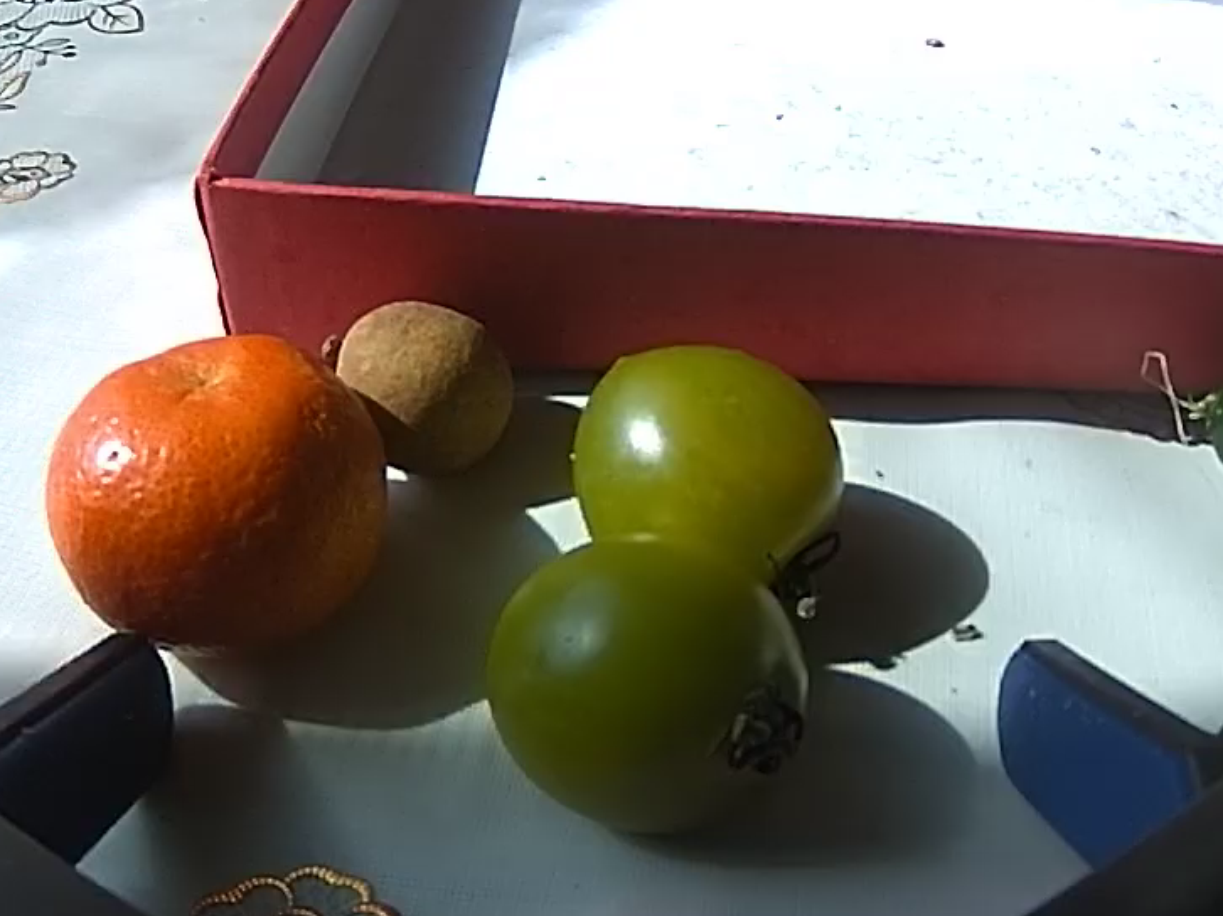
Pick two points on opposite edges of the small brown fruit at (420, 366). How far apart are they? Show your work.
Physical span ≈ 2.6 cm
Endpoints: (382, 305), (480, 461)
Span in pixels = sqrt((480 - 382)^2 + (461 - 305)^2) = 184 px
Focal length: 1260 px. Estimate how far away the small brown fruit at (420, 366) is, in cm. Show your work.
Depth = focal length * physical span / span in pixels = 1260 * 2.6 / 184 = 17.8 cm
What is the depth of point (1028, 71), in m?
0.29
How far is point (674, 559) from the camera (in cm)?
13.2
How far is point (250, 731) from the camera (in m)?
0.15
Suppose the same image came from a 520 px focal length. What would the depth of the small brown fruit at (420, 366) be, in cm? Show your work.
Depth = focal length * physical span / span in pixels = 520 * 2.6 / 184 = 7.3 cm
